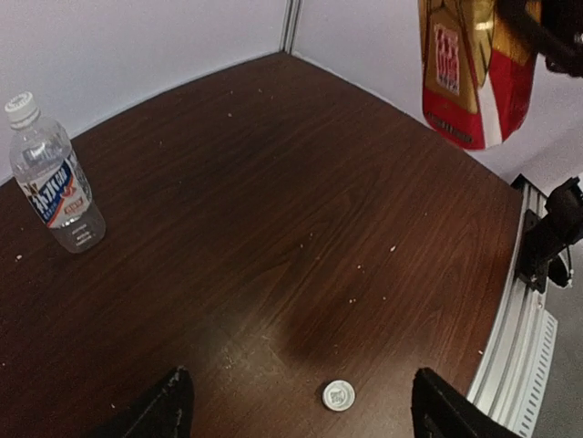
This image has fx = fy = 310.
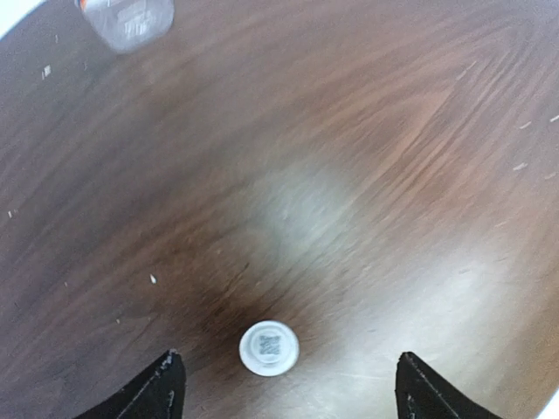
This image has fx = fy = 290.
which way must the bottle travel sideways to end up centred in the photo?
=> right
